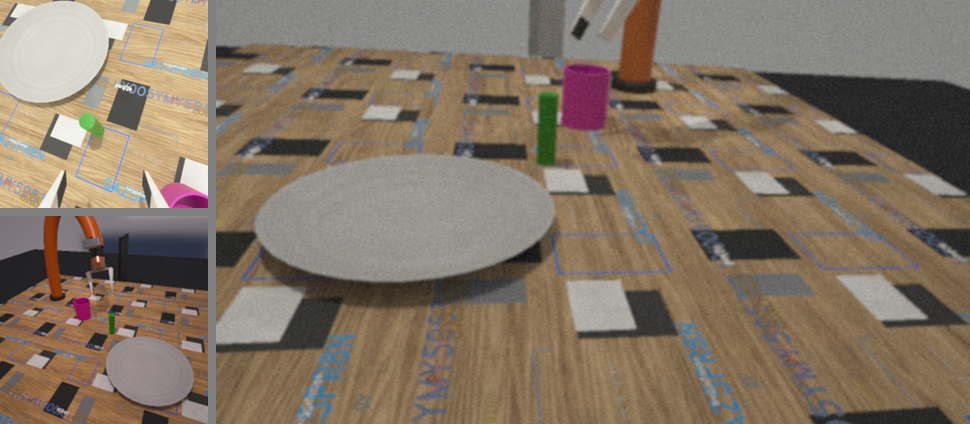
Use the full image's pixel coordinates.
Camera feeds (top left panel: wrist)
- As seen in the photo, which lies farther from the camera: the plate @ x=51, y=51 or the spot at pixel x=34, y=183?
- the plate @ x=51, y=51
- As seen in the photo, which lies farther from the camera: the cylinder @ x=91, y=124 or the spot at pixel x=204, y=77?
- the spot at pixel x=204, y=77
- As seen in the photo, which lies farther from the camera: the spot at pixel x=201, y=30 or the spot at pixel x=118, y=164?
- the spot at pixel x=201, y=30
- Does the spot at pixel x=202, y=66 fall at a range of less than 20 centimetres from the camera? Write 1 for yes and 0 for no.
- 0
